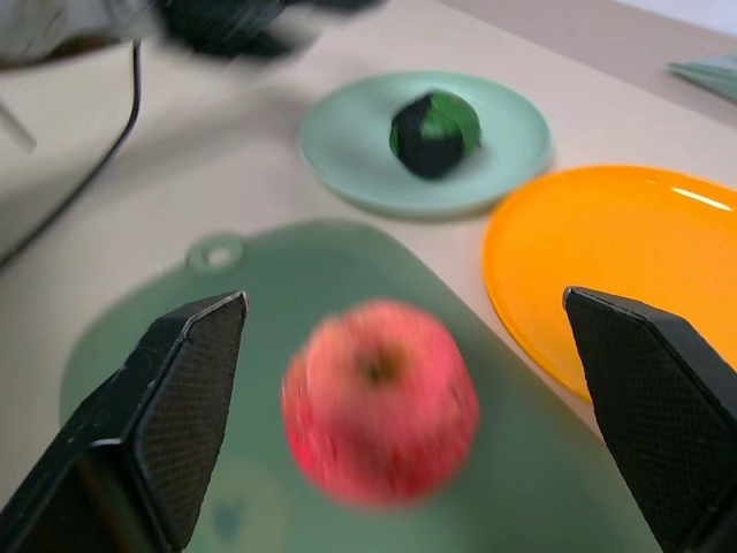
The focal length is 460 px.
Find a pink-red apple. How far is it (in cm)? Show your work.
Position in the image: (380, 403)
Endpoints: (339, 314), (415, 497)
Span in pixels = √((415 - 339)² + (497 - 314)²) = 198 px
Physical span ≈ 7.4 cm
Distance from the camera = focal length × physical span / span in pixels = 460 × 7.4 / 198 = 17.2 cm
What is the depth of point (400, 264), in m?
0.29
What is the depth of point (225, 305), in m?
0.09
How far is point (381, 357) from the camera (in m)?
0.17
